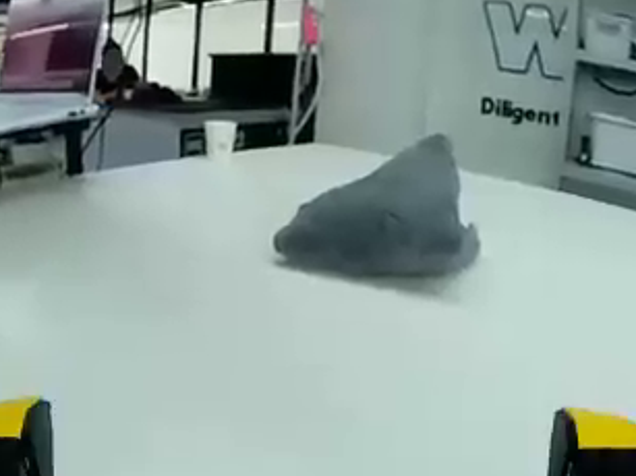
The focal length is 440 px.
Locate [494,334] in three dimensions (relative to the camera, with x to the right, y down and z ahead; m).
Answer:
(0.147, 0.081, 0.340)

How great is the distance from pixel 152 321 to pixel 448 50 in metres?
2.655

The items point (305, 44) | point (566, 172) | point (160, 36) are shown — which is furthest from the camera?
point (160, 36)

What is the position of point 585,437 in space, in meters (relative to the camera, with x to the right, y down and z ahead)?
(0.065, 0.049, 0.084)

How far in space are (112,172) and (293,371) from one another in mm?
641

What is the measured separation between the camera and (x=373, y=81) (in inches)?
105.69

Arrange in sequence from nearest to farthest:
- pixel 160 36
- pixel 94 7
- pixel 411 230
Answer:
1. pixel 411 230
2. pixel 94 7
3. pixel 160 36

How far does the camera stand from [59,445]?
18.2cm

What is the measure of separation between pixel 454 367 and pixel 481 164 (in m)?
2.549

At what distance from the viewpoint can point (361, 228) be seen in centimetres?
40.4

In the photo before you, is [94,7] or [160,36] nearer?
[94,7]

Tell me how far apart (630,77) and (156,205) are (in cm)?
259.1

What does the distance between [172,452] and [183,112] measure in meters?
2.293

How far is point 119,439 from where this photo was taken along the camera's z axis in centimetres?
19.9

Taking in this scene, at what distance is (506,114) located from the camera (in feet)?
8.005

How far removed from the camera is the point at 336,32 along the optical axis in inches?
105.33

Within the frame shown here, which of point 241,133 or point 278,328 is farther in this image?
point 241,133

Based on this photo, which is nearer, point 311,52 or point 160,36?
point 311,52

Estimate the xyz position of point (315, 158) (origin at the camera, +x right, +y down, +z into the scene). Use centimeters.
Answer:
(-0.4, -19.6, 107.0)

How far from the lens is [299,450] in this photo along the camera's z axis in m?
0.213

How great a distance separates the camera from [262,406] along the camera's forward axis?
243mm

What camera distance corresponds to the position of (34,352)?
25.0cm

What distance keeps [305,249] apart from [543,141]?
95.83 inches
